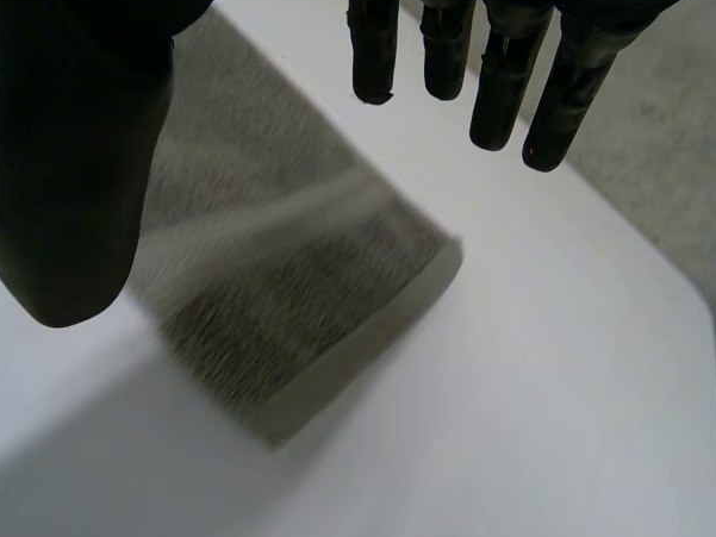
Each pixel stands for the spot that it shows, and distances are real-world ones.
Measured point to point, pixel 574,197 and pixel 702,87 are 0.175 m apart.
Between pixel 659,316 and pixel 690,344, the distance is 0.048 m.
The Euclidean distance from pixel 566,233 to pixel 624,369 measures 0.148 m.
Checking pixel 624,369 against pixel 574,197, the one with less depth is pixel 624,369.
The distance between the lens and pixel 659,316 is 0.501 m.
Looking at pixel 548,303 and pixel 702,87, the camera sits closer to pixel 548,303.
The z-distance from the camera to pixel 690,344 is 0.505 m.
